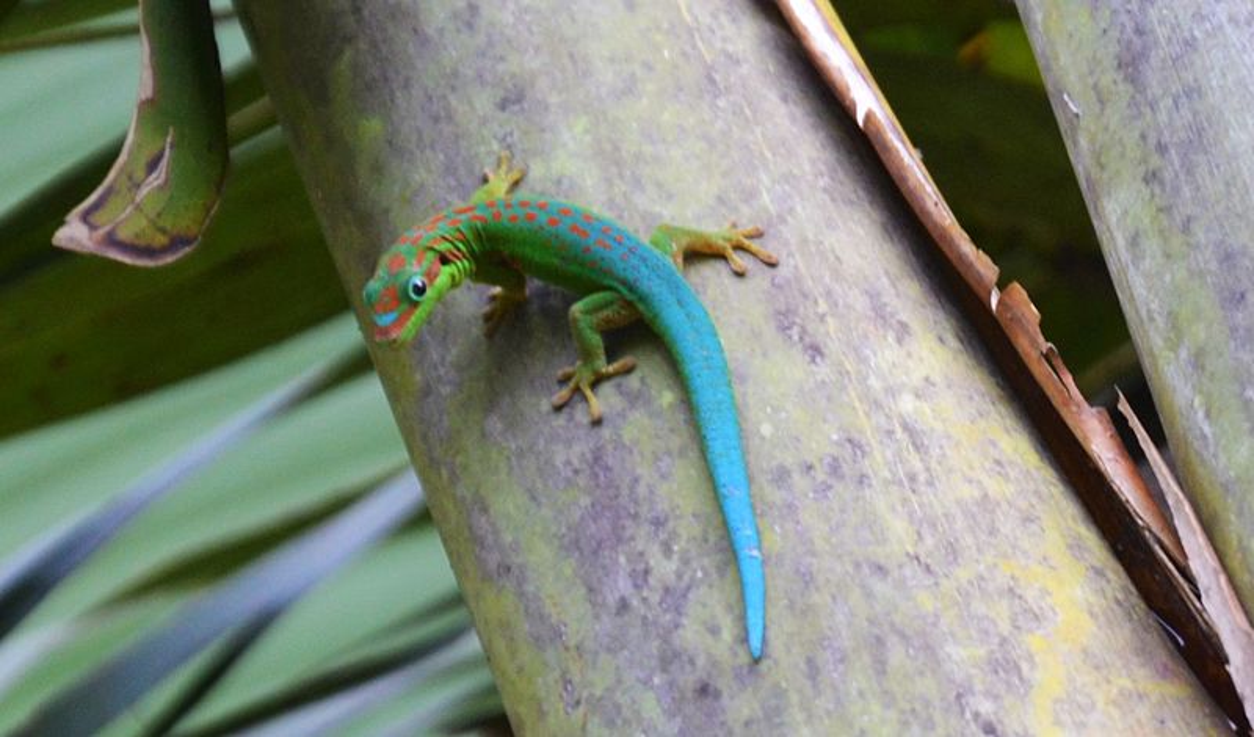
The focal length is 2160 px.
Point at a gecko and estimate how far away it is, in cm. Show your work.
Location: (602, 303)
Edge pixels: (447, 209), (762, 566)
Size in the image = √((762 − 447)² + (566 − 209)²) = 476 px
Physical size ≈ 7.8 cm
Depth = focal length × physical size ÷ size in the image = 2160 × 7.8 ÷ 476 = 35.4 cm
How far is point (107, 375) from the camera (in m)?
0.436
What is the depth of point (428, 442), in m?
0.334
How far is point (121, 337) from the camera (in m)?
0.436
